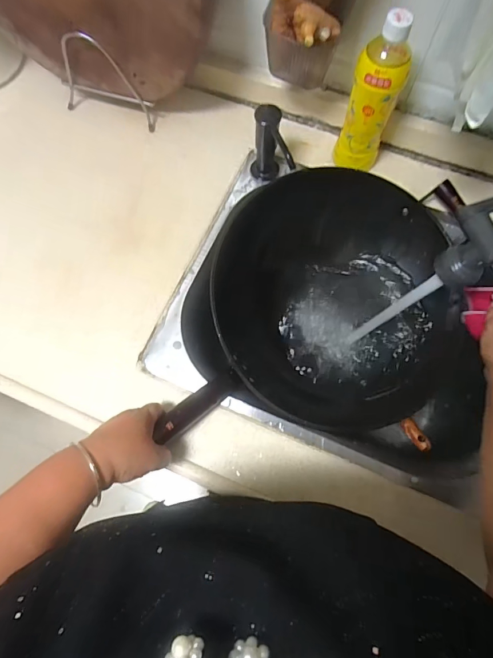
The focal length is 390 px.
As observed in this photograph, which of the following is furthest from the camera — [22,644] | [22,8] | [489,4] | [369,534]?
[22,8]

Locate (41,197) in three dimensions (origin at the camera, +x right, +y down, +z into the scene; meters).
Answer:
(-0.321, -0.207, 0.617)

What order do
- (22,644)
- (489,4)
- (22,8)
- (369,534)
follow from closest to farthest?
(22,644)
(369,534)
(489,4)
(22,8)

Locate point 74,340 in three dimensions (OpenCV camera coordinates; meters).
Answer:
(-0.235, 0.015, 0.538)

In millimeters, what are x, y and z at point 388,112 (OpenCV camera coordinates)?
(193, -294, 534)

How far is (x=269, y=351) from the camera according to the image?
0.60 meters

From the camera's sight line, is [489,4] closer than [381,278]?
Yes

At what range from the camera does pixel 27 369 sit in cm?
52.4

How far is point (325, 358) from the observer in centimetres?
61.9

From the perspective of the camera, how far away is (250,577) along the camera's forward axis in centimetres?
21.6

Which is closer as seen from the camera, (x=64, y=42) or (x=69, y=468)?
(x=69, y=468)

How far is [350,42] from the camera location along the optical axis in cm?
57.8

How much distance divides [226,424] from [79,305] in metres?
0.27

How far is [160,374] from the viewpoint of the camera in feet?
1.73

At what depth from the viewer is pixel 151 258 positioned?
58.0 cm

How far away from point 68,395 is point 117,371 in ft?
0.22

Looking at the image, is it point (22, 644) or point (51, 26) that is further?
point (51, 26)

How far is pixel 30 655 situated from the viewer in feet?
0.59

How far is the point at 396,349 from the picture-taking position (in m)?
0.62

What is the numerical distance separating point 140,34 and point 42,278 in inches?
14.33

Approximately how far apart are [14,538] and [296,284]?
0.48 meters

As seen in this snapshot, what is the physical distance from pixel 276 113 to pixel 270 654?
57.6cm

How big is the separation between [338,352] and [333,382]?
1.95 inches
